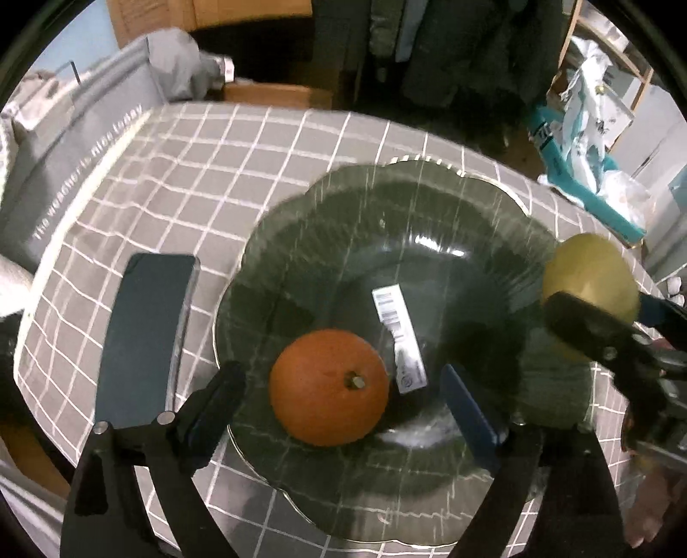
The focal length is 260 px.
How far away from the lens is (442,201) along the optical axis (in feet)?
0.60

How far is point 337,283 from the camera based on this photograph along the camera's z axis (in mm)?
184

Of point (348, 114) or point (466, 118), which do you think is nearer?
point (348, 114)

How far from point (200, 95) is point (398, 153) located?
1.774 feet

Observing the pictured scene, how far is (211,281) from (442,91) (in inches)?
17.59

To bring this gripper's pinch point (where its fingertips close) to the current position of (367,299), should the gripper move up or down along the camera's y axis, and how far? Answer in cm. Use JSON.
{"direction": "up", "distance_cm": 2.8}

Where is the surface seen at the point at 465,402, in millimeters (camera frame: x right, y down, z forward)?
(45, 41, 82)

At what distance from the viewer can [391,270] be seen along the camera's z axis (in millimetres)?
191

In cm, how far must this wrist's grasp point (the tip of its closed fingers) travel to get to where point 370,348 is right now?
1.6

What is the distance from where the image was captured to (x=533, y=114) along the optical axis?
346mm

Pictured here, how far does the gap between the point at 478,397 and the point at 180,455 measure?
98mm

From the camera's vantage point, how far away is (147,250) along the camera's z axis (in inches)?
7.10

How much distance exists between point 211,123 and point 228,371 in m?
0.27

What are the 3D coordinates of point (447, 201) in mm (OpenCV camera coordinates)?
(80, -68, 182)

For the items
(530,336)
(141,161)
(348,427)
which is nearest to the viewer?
(348,427)

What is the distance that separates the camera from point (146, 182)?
19.8cm

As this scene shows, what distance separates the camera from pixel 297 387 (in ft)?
0.36

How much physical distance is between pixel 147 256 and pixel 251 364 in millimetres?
137

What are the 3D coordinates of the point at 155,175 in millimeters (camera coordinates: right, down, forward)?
(-192, -117, 201)

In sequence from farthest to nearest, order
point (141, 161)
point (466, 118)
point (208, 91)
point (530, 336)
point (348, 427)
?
point (466, 118), point (208, 91), point (141, 161), point (530, 336), point (348, 427)

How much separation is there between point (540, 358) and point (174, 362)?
0.852 feet

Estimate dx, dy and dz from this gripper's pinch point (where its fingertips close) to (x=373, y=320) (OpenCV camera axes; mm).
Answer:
(22, -14, 47)

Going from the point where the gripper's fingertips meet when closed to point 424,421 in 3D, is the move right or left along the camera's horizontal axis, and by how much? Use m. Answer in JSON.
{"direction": "right", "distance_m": 0.055}

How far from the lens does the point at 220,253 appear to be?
0.622 feet

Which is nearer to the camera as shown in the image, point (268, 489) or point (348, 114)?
point (268, 489)

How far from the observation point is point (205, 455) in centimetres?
6.6
